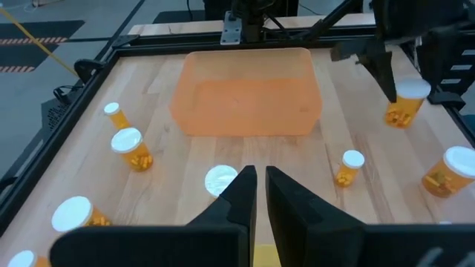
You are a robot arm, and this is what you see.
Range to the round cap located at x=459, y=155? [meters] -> 0.302 m
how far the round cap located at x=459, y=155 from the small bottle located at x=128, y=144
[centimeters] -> 44.8 cm
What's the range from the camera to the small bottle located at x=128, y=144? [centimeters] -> 35.5 cm
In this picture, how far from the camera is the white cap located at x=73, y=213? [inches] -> 11.4 in
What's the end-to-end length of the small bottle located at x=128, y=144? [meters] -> 0.074 m
